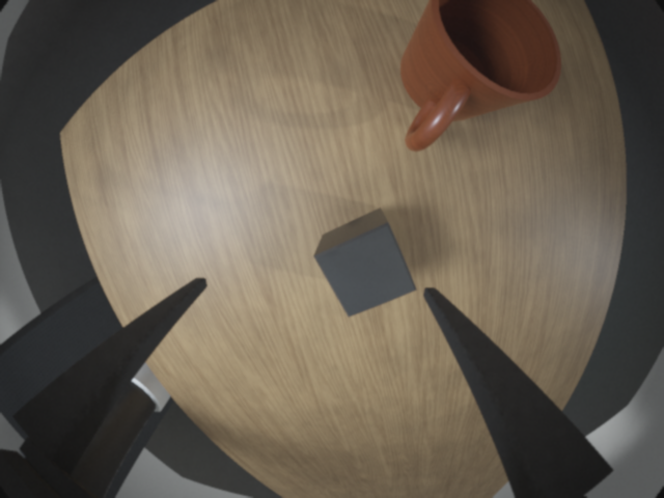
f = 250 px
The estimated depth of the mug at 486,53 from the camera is 113 millimeters.
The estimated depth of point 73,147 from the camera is 173 millimeters.
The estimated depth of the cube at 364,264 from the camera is 141 millimeters.
